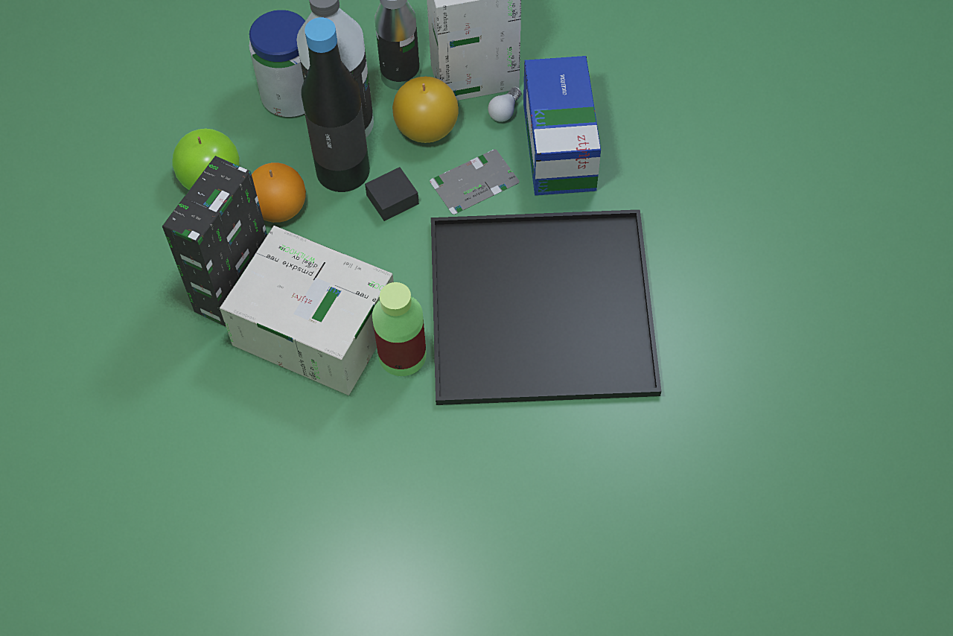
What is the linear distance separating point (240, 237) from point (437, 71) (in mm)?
327

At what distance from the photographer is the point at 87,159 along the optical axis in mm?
1546

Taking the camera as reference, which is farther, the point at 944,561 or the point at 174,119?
the point at 174,119

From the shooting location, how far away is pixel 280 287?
1.37 meters

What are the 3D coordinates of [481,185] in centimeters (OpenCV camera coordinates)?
(0.5, -14.6, 152.0)

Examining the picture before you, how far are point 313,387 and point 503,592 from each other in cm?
28.9

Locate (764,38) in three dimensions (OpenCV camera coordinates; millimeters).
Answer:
(340, -330, 1622)

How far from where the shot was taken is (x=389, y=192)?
1.49 metres

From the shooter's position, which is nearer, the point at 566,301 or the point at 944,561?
the point at 944,561

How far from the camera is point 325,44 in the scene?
133.2 cm

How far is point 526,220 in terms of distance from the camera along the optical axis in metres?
1.49

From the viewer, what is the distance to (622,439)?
4.481ft

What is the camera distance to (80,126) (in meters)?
1.57

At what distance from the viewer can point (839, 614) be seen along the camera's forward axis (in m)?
1.27

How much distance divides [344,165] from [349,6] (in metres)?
0.28

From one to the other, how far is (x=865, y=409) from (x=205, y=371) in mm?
669

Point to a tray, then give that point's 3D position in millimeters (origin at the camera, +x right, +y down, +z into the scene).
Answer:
(542, 308), at (69, -10, 1438)

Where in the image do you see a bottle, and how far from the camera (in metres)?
[333, 112], 1.399 metres

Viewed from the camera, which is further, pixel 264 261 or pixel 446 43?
pixel 446 43
